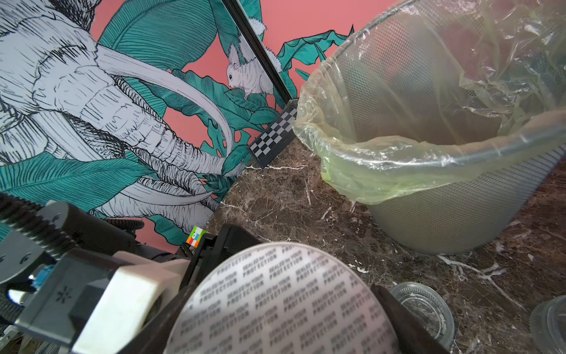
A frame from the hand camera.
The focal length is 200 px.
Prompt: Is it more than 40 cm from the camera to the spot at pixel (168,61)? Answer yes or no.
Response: Yes

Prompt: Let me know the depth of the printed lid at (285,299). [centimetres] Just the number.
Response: 7.1

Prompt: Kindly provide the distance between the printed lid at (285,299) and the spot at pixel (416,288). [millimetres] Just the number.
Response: 355

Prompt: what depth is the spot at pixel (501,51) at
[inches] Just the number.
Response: 9.5

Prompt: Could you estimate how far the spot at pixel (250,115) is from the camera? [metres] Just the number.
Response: 0.830

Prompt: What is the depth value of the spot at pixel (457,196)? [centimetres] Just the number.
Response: 19.5

